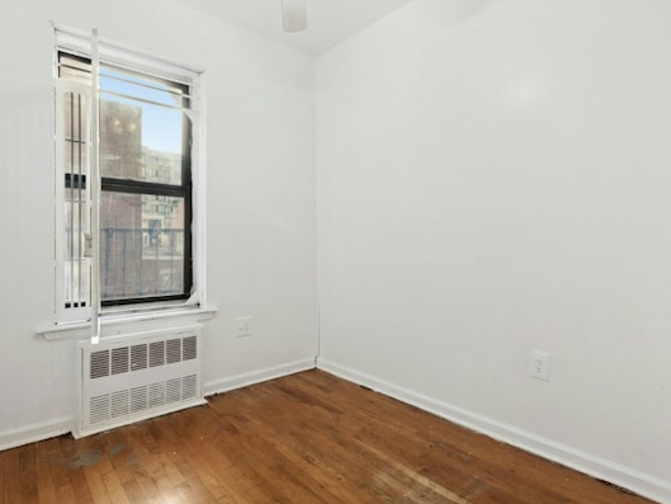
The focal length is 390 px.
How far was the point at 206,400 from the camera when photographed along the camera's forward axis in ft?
8.31

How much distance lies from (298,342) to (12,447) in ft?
6.19

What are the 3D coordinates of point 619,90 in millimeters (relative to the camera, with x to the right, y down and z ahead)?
(1258, -719, 1805)

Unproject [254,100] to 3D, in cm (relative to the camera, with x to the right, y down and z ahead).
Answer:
(-62, -114, 287)

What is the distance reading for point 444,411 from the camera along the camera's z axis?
2.44 meters

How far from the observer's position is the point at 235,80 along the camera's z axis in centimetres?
275

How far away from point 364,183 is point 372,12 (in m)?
1.16

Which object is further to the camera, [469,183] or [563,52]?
[469,183]

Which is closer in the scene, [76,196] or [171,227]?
[76,196]

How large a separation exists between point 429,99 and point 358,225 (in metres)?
0.99

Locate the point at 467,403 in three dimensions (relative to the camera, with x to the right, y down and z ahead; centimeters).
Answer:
(77, 89, 235)

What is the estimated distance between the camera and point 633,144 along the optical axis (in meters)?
1.78

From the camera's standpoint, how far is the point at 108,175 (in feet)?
7.73

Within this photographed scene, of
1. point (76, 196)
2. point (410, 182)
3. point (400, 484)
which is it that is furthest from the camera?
point (410, 182)

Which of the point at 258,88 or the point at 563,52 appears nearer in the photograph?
the point at 563,52

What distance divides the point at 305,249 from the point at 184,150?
47.5 inches

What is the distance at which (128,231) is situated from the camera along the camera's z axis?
2451 millimetres

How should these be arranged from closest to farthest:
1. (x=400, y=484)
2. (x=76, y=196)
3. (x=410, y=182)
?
(x=400, y=484)
(x=76, y=196)
(x=410, y=182)

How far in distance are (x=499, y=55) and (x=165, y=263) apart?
2.42m

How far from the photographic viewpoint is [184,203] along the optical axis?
2.68 meters

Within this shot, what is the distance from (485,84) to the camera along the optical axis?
2.24 meters

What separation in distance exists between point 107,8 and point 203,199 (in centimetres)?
124

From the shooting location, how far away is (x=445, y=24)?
2.40 meters
